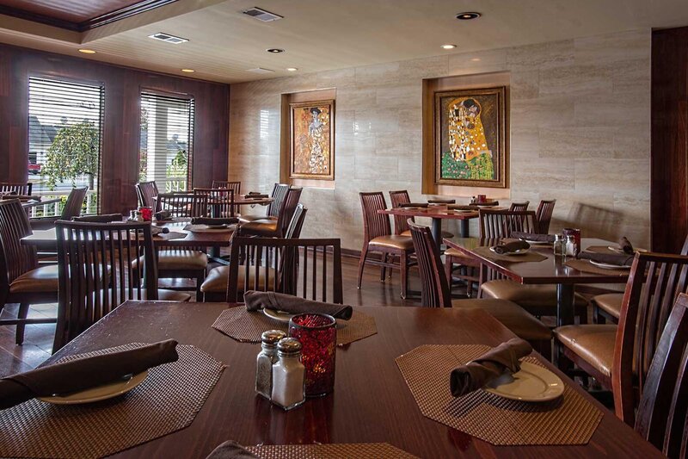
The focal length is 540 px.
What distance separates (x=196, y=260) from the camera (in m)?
3.76

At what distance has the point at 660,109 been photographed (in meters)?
5.15

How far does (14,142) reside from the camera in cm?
633

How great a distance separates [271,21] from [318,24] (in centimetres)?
45

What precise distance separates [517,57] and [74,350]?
563 cm

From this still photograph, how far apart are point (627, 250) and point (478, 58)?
402cm

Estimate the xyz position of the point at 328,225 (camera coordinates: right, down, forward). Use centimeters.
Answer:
(-22, -6, 769)

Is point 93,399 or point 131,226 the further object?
point 131,226

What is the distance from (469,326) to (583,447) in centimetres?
64

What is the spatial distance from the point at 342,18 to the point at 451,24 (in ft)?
3.36

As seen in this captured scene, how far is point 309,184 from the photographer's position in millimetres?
8078

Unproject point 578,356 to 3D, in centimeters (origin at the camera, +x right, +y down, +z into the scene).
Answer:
(97, 53, 222)

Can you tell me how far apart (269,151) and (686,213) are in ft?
18.3

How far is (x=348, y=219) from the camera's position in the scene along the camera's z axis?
292 inches

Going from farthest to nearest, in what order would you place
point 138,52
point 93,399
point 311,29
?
point 138,52 → point 311,29 → point 93,399

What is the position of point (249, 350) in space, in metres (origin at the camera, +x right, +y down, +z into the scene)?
(-0.22, 0.29, 1.27)

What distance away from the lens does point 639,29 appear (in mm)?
5047

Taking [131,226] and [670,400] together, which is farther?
[131,226]

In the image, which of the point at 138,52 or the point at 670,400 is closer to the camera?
the point at 670,400

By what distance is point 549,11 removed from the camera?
4.53 m

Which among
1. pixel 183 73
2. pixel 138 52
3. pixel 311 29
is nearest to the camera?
pixel 311 29

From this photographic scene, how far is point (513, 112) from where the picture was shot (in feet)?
19.3

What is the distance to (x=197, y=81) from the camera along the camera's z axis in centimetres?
833
